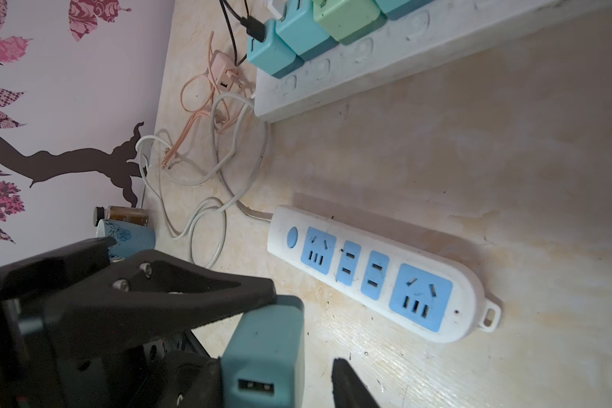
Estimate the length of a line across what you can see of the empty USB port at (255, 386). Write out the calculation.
Actual size ~ 1.2 cm
Edges: (238, 384), (274, 389)
Size in pixels = sqrt((274 - 238)**2 + (389 - 384)**2) = 36 px
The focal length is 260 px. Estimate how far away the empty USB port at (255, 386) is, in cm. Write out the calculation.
Depth = focal length * actual size / size in pixels = 260 * 1.2 / 36 = 8.7 cm
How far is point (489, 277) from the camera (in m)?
0.177
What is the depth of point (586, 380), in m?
0.145
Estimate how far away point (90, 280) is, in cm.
10.7
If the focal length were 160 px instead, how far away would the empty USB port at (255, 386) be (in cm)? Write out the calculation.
Depth = focal length * actual size / size in pixels = 160 * 1.2 / 36 = 5.3 cm
